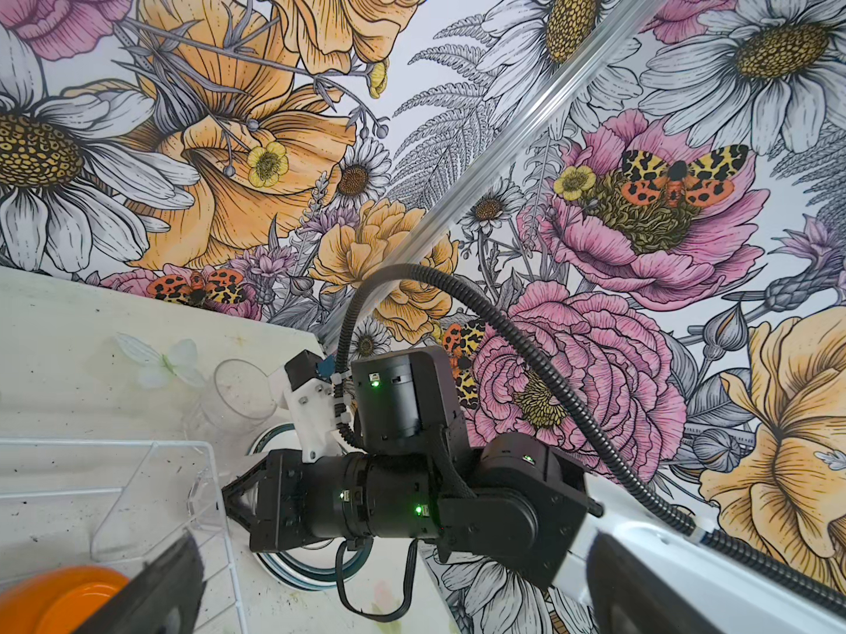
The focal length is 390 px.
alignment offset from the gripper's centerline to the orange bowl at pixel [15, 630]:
Left: 22 centimeters and down: 16 centimeters.
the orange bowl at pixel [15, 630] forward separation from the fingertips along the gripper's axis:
7 centimeters.
